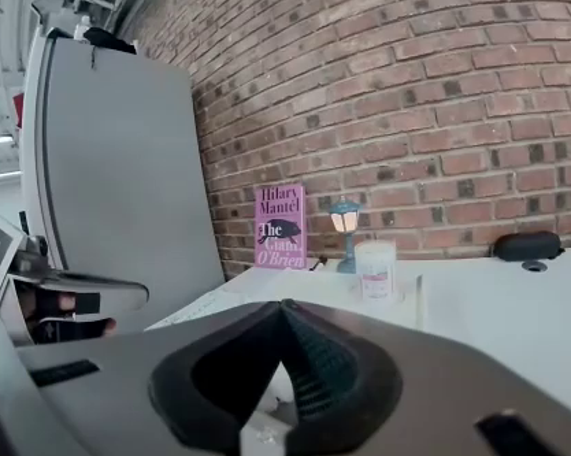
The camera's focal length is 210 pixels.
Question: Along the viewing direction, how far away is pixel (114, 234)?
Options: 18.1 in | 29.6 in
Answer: 18.1 in

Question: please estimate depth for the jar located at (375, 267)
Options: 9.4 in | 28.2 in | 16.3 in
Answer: 9.4 in

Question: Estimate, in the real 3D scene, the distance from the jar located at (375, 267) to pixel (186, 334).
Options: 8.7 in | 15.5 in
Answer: 8.7 in

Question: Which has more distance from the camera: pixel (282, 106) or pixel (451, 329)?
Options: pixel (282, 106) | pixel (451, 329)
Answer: pixel (282, 106)

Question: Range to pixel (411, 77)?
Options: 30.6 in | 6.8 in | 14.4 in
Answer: 14.4 in

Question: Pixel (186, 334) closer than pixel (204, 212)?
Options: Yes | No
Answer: Yes

